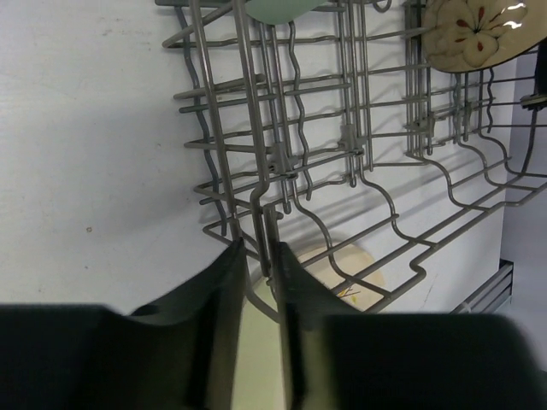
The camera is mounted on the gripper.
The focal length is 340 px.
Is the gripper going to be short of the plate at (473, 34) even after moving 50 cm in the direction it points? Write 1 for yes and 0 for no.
0
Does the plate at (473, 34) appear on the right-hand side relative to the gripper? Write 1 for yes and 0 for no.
1
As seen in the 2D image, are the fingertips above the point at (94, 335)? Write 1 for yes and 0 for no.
1
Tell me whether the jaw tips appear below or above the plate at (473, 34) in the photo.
below
